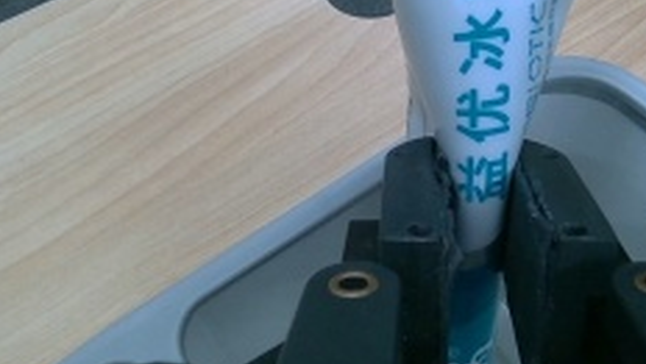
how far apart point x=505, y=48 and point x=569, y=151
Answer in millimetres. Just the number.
84

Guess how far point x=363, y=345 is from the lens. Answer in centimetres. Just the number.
6.1

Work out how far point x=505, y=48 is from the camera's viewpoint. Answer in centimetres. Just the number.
7.1

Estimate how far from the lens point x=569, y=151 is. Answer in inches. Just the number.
5.7

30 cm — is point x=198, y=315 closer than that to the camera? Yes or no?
Yes

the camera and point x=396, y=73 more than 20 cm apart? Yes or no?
Yes

